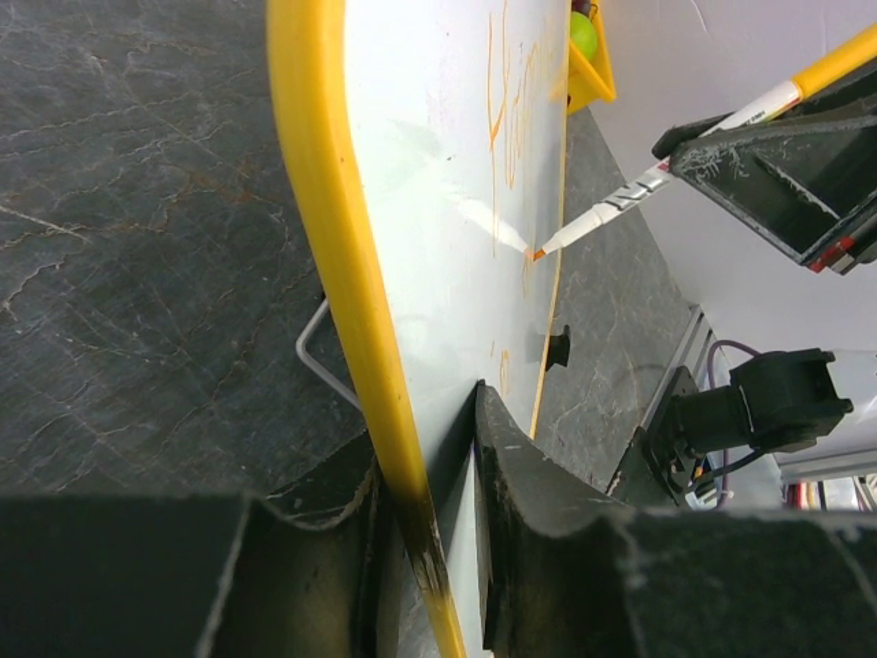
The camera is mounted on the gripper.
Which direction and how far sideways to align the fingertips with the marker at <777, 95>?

That's 14 centimeters to the right.

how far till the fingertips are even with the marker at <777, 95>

Roughly 14 centimeters.

